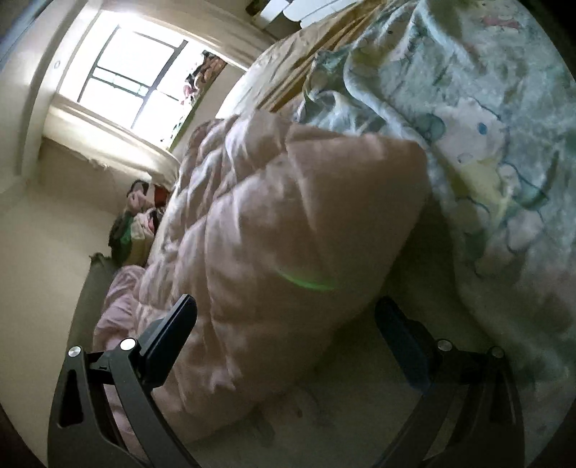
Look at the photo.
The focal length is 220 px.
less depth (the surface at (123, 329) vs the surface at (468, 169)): the surface at (468, 169)
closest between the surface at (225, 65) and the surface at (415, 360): the surface at (415, 360)
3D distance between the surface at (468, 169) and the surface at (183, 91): 294.8 centimeters
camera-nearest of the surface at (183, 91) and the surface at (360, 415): the surface at (360, 415)
